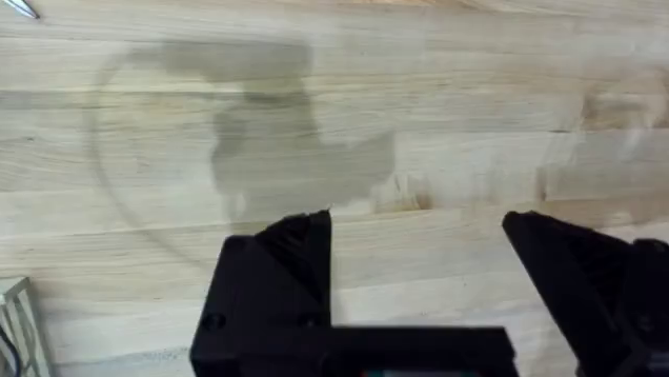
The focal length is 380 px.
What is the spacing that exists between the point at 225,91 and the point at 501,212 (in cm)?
36.7

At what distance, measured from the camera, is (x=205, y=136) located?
39.4 cm

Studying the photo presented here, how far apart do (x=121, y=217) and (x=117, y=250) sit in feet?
0.117

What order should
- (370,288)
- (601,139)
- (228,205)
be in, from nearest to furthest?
1. (228,205)
2. (370,288)
3. (601,139)

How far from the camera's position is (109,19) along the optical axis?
356mm

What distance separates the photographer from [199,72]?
0.382 metres

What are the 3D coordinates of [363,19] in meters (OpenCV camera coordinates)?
(0.031, -0.180, 0.410)

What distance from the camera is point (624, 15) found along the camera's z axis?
485 mm

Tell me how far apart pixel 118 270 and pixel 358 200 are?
0.269 metres

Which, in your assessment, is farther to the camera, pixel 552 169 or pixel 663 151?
pixel 663 151

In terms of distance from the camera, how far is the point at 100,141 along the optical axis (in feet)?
1.222

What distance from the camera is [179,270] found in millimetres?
414

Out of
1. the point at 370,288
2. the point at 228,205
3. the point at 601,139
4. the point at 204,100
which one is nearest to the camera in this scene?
the point at 204,100

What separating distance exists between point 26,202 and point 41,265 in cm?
6.5

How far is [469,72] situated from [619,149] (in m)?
0.253

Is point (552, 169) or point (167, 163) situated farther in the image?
point (552, 169)

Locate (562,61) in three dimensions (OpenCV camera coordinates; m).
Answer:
(0.281, -0.156, 0.477)

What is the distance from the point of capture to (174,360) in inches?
17.04

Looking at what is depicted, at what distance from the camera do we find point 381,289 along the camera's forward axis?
47.7cm

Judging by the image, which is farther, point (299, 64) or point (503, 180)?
point (503, 180)

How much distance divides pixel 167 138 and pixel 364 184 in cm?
21.7

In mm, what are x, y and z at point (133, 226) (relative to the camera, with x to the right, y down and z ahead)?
(-209, 40, 394)

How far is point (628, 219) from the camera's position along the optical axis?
0.550m
